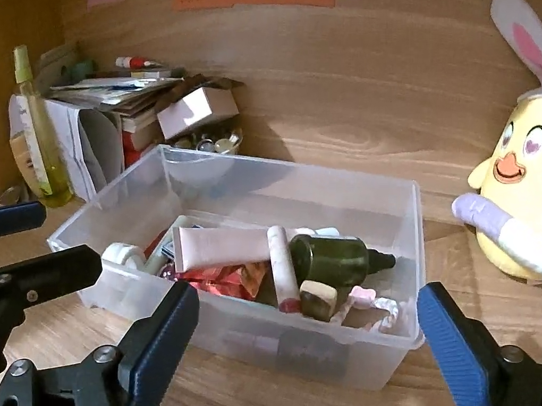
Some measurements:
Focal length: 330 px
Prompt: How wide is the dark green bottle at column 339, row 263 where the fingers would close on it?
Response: It measures about 3.7 cm.

